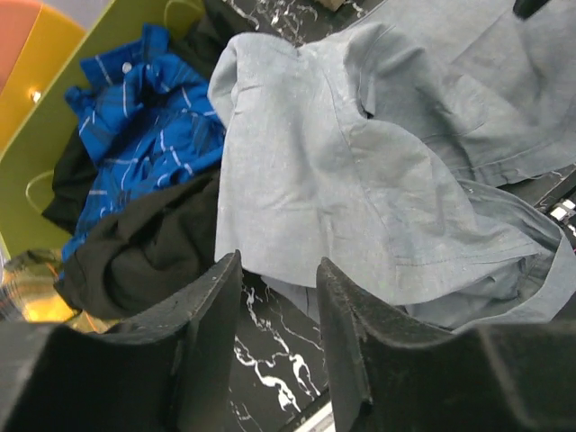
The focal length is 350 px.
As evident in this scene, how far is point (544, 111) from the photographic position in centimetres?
31.7

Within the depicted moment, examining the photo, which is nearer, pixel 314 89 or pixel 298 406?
pixel 314 89

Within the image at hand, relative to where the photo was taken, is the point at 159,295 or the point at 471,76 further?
the point at 471,76

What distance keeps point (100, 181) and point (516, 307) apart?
0.513 meters

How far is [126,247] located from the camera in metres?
0.315

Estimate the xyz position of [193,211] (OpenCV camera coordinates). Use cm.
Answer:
(-7.5, -0.6, 30.4)

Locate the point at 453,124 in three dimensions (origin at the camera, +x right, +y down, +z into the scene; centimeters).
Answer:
(14.9, -8.1, 30.3)

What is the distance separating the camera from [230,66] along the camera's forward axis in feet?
0.890

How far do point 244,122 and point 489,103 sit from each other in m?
0.216

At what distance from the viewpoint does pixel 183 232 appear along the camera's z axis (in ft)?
0.985

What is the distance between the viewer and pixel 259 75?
0.831 feet

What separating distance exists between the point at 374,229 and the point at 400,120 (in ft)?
0.422

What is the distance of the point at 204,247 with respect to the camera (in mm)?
309

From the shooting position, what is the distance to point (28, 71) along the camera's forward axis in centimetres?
46.3

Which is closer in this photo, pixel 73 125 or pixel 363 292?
pixel 363 292

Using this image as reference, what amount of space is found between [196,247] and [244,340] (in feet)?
0.680

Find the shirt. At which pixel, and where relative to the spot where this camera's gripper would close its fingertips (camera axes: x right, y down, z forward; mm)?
(360, 171), offset (61, -54, 116)

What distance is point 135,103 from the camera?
410mm
